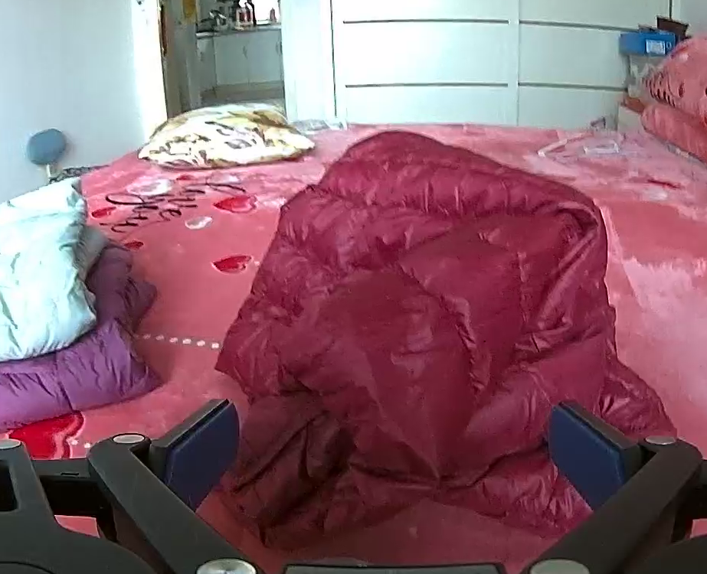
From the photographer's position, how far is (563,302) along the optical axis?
355 millimetres

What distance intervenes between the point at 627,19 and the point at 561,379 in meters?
2.534

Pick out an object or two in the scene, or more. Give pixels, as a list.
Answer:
- maroon jacket (429, 308)

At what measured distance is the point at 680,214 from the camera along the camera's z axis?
2.678 feet

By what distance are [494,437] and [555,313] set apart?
91mm

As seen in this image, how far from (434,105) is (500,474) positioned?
241.4 centimetres

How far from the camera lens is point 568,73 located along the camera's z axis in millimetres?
2379

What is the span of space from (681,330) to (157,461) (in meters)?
0.596

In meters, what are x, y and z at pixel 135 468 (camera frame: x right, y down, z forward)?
(-0.036, 0.029, 0.086)

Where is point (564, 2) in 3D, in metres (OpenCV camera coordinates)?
(0.911, -1.298, 2.241)

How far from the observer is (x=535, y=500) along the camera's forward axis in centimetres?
32.4

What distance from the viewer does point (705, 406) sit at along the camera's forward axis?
442mm

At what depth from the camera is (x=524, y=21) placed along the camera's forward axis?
7.570 feet

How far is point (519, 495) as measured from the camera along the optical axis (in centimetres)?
32.7

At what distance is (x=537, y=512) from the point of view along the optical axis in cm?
32.1
